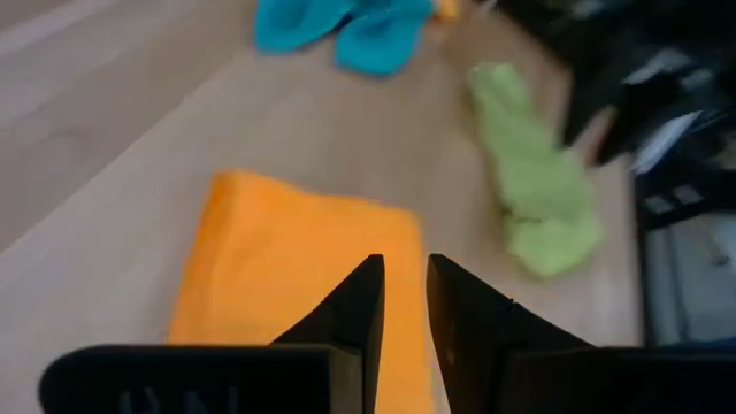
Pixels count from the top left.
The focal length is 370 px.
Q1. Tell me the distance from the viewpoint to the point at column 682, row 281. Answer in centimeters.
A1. 47.0 cm

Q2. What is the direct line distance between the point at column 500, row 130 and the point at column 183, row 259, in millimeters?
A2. 315 mm

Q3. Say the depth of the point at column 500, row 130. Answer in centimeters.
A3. 38.3 cm

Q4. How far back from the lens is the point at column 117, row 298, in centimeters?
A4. 18.9 cm

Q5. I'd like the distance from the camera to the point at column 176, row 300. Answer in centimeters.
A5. 20.0 cm

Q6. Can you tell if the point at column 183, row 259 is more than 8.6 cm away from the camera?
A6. yes

